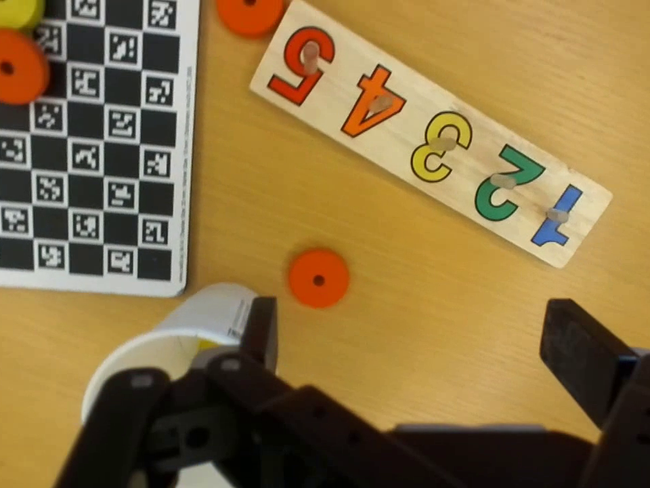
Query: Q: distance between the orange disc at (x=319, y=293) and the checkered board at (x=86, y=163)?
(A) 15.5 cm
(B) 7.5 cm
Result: (A) 15.5 cm
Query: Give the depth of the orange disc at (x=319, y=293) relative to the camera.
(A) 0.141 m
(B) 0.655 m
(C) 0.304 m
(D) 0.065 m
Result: (C) 0.304 m
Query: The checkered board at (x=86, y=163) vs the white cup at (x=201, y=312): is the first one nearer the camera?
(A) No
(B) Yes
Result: (A) No
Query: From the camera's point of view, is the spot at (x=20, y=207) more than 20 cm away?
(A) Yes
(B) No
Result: (A) Yes
